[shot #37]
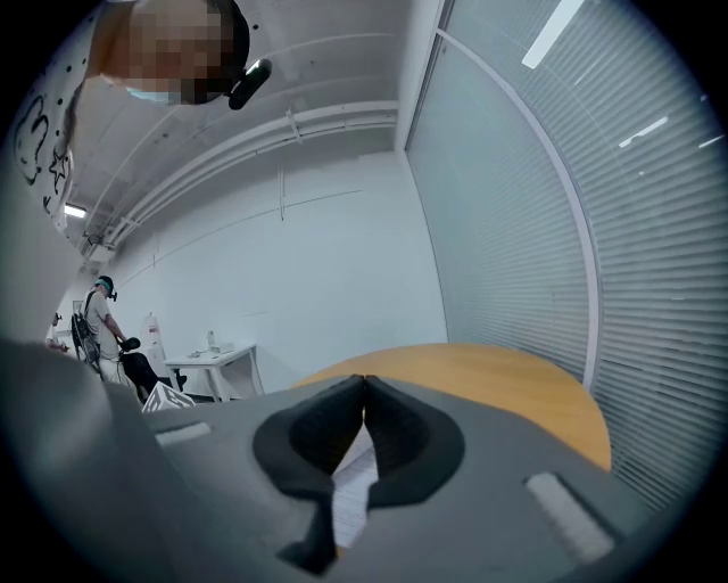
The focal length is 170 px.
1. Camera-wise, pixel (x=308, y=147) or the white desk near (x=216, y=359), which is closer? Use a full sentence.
In this photo, of pixel (x=308, y=147) and the white desk near (x=216, y=359), the one closer to the camera is the white desk near (x=216, y=359).
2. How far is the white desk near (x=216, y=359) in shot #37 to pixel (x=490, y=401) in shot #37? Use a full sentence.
The distance separating the white desk near (x=216, y=359) in shot #37 and pixel (x=490, y=401) in shot #37 is roughly 1.85 m.
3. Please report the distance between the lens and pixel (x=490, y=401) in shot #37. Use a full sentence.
The camera sees pixel (x=490, y=401) in shot #37 at a depth of 0.36 m.
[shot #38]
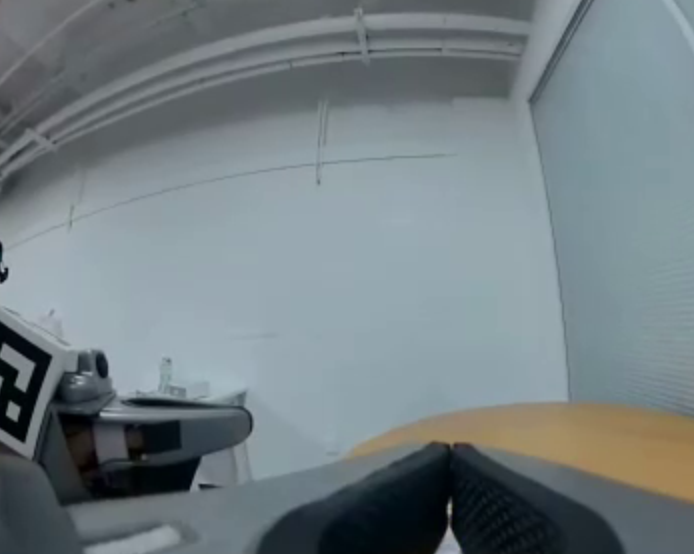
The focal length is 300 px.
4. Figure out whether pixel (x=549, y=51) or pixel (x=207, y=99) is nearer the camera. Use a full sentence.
Between pixel (x=549, y=51) and pixel (x=207, y=99), the nearer to the camera turns out to be pixel (x=549, y=51).
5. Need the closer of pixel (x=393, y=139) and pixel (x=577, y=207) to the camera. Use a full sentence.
Out of pixel (x=393, y=139) and pixel (x=577, y=207), closest to the camera is pixel (x=577, y=207).
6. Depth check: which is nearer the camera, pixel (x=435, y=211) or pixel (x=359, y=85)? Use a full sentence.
The nearer to the camera, of pixel (x=435, y=211) and pixel (x=359, y=85), is pixel (x=435, y=211).
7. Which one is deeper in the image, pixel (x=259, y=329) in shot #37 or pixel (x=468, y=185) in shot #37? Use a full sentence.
Seen from the camera, of pixel (x=468, y=185) in shot #37 and pixel (x=259, y=329) in shot #37 the further one is pixel (x=259, y=329) in shot #37.
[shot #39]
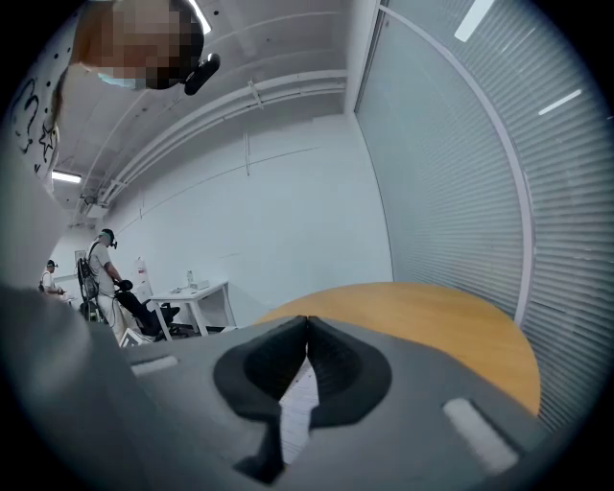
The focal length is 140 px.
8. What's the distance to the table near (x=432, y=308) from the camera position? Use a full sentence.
The distance between the lens and the table near (x=432, y=308) is 0.45 m.
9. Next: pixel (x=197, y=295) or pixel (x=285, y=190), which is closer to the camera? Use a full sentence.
Of pixel (x=197, y=295) and pixel (x=285, y=190), the one in front from the camera's view is pixel (x=197, y=295).
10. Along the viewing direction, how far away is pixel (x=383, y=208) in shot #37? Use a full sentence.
Seen from the camera, pixel (x=383, y=208) in shot #37 lies at a depth of 1.72 m.
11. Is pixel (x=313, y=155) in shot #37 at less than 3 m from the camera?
yes
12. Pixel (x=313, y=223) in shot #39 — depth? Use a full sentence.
Seen from the camera, pixel (x=313, y=223) in shot #39 lies at a depth of 1.64 m.
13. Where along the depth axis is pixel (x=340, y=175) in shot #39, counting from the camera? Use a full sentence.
The distance from the camera to pixel (x=340, y=175) in shot #39 is 1.60 m.
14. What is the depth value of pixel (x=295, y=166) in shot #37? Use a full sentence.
The picture puts pixel (x=295, y=166) in shot #37 at a depth of 1.76 m.
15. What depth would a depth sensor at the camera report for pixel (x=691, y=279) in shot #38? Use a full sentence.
The distance from the camera to pixel (x=691, y=279) in shot #38 is 0.49 m.
